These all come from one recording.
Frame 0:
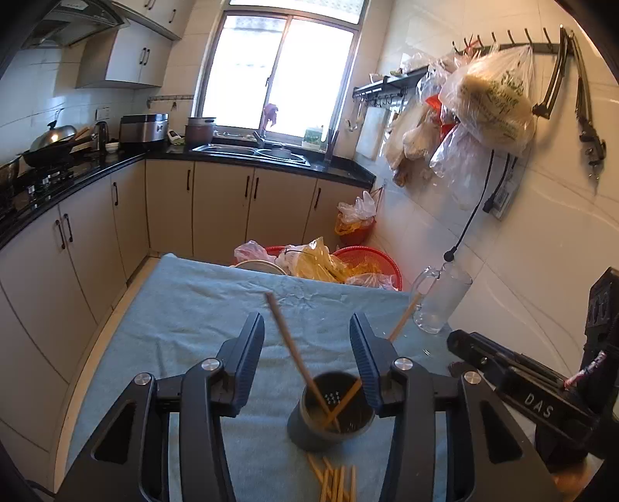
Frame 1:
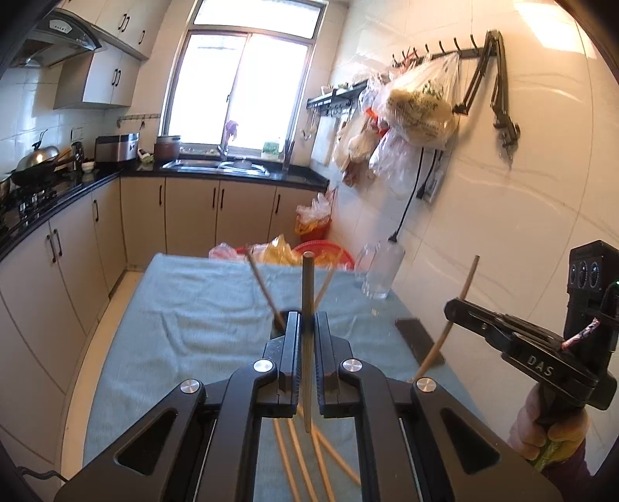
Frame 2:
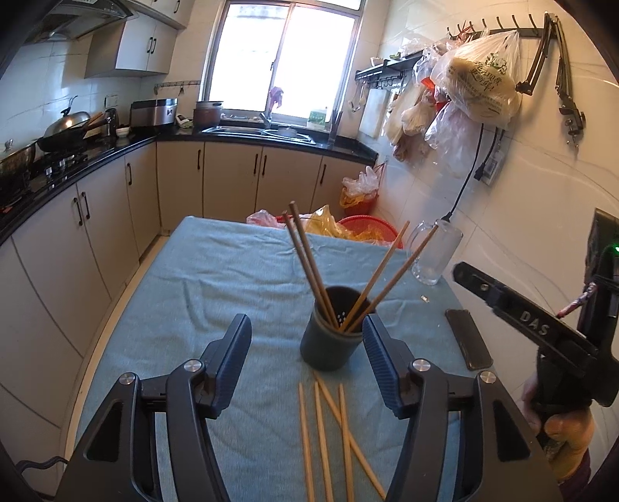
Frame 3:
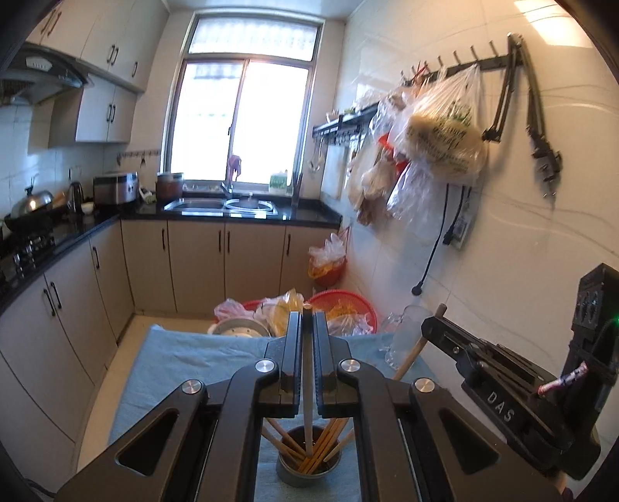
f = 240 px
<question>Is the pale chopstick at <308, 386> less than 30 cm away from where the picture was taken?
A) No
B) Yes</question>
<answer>B</answer>
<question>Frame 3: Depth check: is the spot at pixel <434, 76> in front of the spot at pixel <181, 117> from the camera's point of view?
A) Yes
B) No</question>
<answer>A</answer>
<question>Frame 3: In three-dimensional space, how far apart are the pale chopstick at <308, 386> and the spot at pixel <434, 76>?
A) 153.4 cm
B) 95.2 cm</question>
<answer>B</answer>
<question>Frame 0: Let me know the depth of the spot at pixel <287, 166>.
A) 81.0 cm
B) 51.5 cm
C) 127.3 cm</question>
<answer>C</answer>
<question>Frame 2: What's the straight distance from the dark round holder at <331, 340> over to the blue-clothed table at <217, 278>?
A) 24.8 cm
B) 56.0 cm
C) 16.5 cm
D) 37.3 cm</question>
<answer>A</answer>
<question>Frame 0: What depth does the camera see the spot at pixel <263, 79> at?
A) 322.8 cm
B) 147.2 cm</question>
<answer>B</answer>
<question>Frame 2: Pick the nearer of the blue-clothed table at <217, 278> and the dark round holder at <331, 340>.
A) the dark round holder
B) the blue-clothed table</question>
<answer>A</answer>
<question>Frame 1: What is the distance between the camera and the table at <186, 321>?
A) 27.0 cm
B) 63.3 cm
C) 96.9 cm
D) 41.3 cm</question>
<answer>D</answer>
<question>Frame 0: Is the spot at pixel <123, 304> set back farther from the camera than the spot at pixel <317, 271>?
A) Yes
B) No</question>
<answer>A</answer>
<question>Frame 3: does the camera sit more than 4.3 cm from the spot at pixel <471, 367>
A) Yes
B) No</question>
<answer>A</answer>
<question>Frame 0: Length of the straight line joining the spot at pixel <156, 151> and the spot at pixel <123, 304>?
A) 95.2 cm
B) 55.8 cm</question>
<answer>A</answer>
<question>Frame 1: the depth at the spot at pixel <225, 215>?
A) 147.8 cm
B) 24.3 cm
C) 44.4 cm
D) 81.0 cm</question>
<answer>A</answer>
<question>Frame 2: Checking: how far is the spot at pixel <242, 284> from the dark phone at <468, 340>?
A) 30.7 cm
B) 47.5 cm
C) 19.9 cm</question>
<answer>B</answer>
